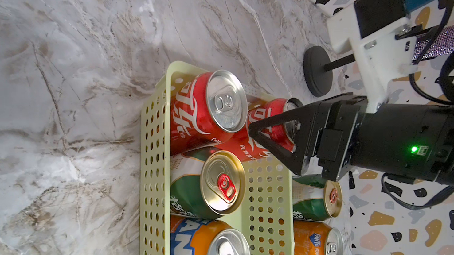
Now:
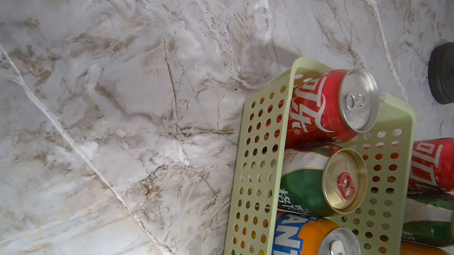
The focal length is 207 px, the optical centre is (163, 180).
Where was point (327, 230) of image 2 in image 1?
[214, 234]
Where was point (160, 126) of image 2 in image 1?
[41, 143]
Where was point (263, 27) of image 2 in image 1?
[152, 31]
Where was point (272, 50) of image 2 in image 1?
[164, 54]
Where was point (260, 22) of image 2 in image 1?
[147, 25]
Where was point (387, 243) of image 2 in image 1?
[283, 225]
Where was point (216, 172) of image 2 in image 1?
[119, 185]
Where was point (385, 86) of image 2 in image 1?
[271, 84]
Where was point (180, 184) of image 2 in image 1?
[77, 205]
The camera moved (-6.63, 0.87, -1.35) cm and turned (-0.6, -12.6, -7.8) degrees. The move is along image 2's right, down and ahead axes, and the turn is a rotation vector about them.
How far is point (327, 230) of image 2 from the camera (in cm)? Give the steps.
Same point in image 1: (214, 234)
Lens distortion: small
Corrected for the turn = (214, 234) rotated by (0.6, 12.6, 7.8) degrees = (257, 246)
Disparity in x = 257 - 327 = -70 px
Pixels from centre = 257 - 163 = 94 px
Depth = (focal length * move right - pixels from centre * move ahead) / disparity = (207 * (-6.63) - 94 * (-1.35)) / (-70) = (-1372.41 - (-126.9)) / (-70) = -1245.51 / (-70) = 17.8 cm
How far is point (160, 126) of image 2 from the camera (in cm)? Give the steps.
Same point in image 1: (41, 143)
Lens distortion: small
Corrected for the turn = (41, 143) rotated by (0.6, 12.6, 7.8) degrees = (101, 132)
Disparity in x = 101 - 160 = -59 px
Pixels from centre = 101 - 163 = -62 px
Depth = (focal length * move right - pixels from centre * move ahead) / disparity = (207 * (-6.63) - (-62) * (-1.35)) / (-59) = (-1372.41 - 83.7) / (-59) = -1456.11 / (-59) = 24.7 cm
